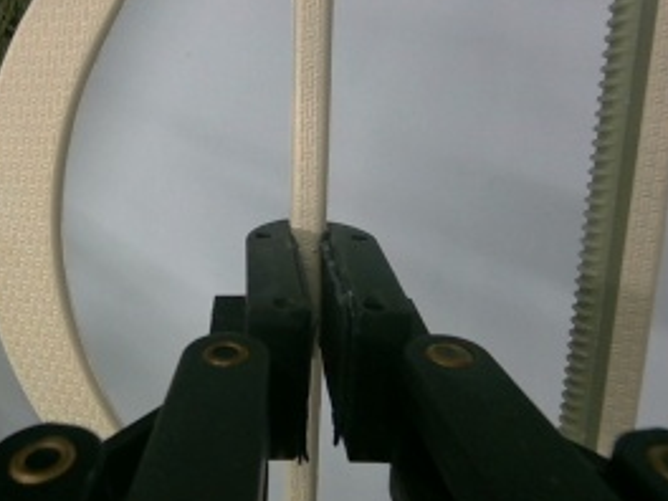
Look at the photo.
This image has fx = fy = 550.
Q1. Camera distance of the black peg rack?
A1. Not in the image

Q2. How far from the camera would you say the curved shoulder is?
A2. 0.079 meters

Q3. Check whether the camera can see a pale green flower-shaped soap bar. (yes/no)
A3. No

